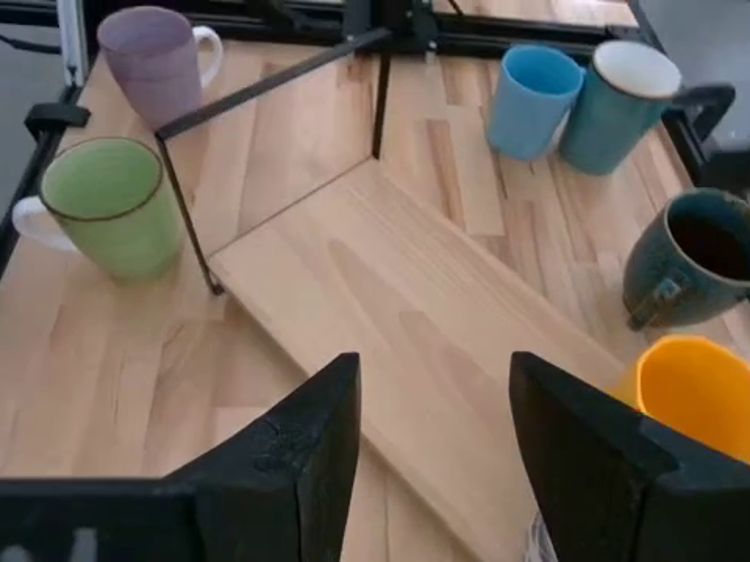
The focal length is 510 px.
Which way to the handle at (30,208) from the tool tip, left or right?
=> Left, no doubt.
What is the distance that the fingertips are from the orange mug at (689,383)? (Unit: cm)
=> I'd put it at 30.4 cm.
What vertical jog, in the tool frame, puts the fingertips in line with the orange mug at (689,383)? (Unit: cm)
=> The TCP, moving up or down in the gripper's frame to center on the orange mug at (689,383), needs to go 12.7 cm down.
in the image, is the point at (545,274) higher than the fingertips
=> Yes.
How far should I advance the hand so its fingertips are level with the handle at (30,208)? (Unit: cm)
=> 28.1 cm more.
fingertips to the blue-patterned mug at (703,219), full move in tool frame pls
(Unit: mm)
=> Move the gripper 271 mm right, 50 mm down and 354 mm forward.
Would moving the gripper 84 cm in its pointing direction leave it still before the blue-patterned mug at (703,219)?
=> No.
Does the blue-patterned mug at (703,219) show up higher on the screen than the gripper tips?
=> Yes.
